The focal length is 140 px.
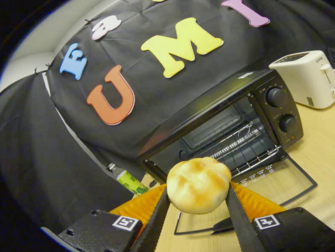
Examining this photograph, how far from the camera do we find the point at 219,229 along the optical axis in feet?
0.529

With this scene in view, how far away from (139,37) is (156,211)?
884 millimetres

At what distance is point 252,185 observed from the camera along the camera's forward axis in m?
0.222

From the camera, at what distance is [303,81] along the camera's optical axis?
201mm

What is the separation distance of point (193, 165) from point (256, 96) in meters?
0.168

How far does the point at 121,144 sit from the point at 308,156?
0.820 metres

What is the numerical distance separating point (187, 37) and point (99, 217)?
0.778 metres

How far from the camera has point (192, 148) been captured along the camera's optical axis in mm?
457

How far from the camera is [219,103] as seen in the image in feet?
0.694

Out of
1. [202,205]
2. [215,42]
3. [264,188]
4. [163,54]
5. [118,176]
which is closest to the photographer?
[202,205]

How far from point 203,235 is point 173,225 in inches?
3.99

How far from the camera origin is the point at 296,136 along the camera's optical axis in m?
0.193

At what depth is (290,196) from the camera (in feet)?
0.436

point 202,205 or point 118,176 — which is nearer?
point 202,205

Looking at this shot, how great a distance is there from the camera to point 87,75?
78.1cm

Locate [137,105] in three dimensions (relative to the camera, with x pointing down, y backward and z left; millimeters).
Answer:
(-117, -696, 155)

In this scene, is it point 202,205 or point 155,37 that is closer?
point 202,205

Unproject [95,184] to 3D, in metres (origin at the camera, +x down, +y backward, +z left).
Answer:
(0.381, -0.702, 0.460)

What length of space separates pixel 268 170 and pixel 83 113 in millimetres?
984

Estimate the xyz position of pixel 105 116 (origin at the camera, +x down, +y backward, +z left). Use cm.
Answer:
(-6.4, -76.4, 36.3)

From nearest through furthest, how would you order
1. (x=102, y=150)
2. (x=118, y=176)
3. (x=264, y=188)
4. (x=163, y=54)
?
1. (x=264, y=188)
2. (x=118, y=176)
3. (x=163, y=54)
4. (x=102, y=150)

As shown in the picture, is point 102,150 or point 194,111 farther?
point 102,150

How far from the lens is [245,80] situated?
210 millimetres
